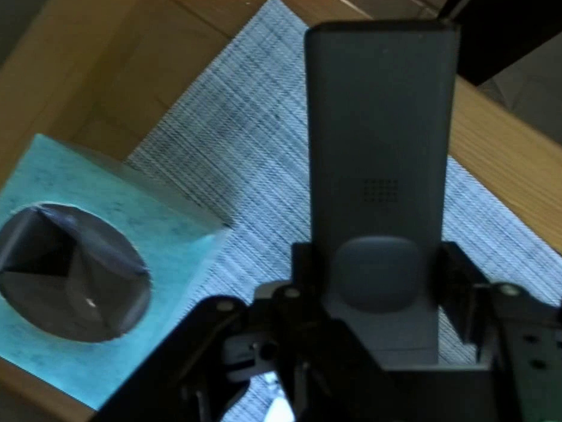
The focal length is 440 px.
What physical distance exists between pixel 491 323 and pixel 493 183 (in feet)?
0.999

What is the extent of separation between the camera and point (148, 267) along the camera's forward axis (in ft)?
0.786

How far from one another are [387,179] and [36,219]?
0.191 m

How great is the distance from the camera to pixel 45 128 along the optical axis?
1.211 ft

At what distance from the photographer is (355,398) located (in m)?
0.076

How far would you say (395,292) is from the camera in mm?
152

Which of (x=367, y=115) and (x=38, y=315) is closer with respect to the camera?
(x=367, y=115)

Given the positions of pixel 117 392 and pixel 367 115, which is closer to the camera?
pixel 117 392

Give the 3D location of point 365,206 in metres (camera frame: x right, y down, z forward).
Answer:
(0.029, -0.002, 0.147)

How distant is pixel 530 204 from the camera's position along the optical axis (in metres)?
0.376

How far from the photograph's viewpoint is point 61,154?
9.32 inches

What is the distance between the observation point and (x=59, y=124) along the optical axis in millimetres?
369

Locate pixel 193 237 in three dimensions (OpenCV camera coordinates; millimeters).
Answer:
(-48, 15, 241)

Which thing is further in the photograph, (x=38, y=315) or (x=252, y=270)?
(x=252, y=270)

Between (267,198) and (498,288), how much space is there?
10.23 inches

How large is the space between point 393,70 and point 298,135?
236 millimetres

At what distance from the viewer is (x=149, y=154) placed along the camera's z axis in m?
0.371

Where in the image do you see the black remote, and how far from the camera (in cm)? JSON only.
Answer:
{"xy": [379, 133], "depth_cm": 14.2}
